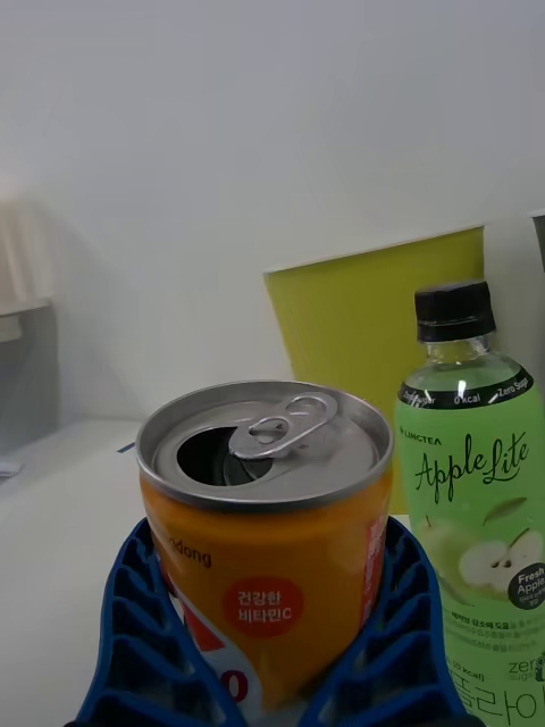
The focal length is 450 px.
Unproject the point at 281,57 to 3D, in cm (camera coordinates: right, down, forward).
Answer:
(1.1, -33.5, 48.1)

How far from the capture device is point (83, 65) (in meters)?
0.652

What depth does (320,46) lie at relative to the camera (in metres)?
0.455

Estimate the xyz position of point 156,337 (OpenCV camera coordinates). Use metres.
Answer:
(-0.194, -0.045, 0.754)

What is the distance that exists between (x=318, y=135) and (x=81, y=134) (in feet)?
1.394

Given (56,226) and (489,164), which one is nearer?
(489,164)

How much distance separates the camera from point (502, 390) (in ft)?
0.580

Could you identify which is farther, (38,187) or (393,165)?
(38,187)

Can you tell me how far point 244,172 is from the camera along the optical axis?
1.826 feet

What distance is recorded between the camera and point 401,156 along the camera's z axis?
0.450 meters

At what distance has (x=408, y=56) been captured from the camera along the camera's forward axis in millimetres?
417

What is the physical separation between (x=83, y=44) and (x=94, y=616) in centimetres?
73.7

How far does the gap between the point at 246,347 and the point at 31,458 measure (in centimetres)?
44.4

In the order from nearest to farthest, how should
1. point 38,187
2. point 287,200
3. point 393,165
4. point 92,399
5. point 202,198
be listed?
point 393,165 < point 287,200 < point 202,198 < point 38,187 < point 92,399

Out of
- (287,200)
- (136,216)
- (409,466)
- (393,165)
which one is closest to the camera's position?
(409,466)

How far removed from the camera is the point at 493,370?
0.184m

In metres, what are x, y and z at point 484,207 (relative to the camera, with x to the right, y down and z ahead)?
(0.206, -0.152, 0.427)

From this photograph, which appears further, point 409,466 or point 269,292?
point 269,292

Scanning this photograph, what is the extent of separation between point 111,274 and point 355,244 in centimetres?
45.3

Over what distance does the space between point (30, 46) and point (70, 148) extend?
16.1 centimetres

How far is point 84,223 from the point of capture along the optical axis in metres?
0.758

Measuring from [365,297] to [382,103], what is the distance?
242mm

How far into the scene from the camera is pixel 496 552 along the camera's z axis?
183 millimetres
